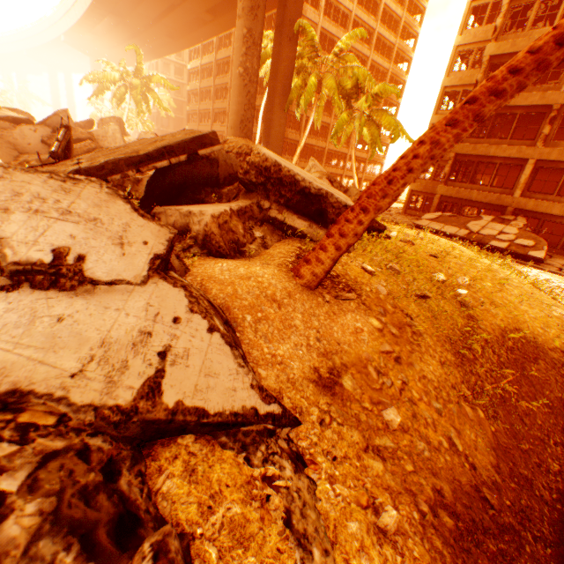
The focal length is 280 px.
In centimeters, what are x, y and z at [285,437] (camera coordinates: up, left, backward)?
(-135, -3, -245)

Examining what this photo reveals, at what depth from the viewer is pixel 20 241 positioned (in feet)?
6.97

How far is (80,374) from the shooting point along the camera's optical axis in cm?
184

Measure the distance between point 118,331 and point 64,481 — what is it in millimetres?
971

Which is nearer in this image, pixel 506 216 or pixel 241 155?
pixel 241 155

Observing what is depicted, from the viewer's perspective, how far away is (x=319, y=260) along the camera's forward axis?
14.0 feet

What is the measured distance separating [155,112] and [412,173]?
68.9 metres

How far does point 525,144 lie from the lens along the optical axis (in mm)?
18141

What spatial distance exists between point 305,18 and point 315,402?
41.0 metres

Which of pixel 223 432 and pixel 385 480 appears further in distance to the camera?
pixel 385 480

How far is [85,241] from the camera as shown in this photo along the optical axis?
2.37m

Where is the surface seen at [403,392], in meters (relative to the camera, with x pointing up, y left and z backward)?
(-1.59, -1.74, -4.05)

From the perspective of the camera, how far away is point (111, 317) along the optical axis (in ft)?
7.13

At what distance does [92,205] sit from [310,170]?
39.3ft

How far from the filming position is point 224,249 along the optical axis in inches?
187

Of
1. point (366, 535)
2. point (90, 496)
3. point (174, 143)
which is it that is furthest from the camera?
point (174, 143)

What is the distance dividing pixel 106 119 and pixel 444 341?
23.8 metres

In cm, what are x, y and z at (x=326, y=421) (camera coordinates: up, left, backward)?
(-145, -46, -292)

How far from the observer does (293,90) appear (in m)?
20.0

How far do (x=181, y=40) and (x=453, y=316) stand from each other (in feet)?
157

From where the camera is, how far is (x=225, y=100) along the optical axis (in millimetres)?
39750

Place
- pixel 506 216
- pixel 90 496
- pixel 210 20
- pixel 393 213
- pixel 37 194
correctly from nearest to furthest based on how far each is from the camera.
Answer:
pixel 90 496
pixel 37 194
pixel 506 216
pixel 393 213
pixel 210 20

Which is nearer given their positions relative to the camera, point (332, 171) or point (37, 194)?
point (37, 194)
